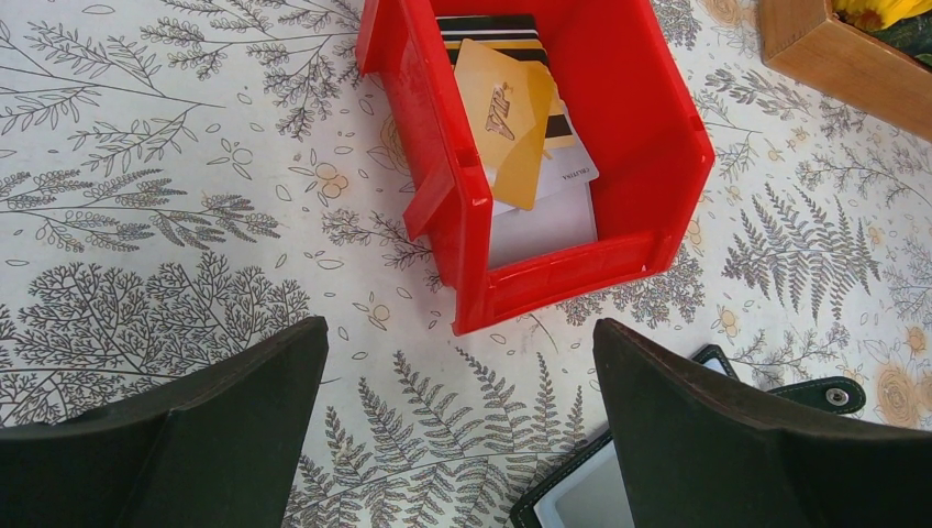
Is my end effector aligned on the gold card at [506, 88] inside 0.4 inches? Answer in JSON.
=> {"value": false}
can u tell if the red bin at [622, 88] is left or right of gripper
Answer in JSON.
=> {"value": "right"}
How far ahead of your fingertips is the gold card at [506, 88], counting only the way the gripper faces, in inches? Answer in JSON.
=> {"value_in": 5.8}
Quick check: fingertips to the red bin at [622, 88], along the approach axis, how far, in inches? Answer in JSON.
=> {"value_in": 5.2}
